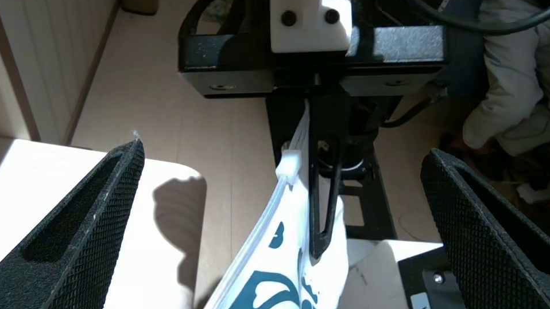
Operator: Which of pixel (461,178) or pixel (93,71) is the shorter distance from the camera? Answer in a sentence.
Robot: Of the two, pixel (461,178) and pixel (93,71), the one nearest the camera is pixel (461,178).
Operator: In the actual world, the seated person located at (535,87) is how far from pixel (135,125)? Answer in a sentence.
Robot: The actual distance between the seated person located at (535,87) and pixel (135,125) is close to 4.6 ft.
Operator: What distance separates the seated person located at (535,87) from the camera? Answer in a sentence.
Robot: The z-distance from the camera to the seated person located at (535,87) is 4.4 ft.
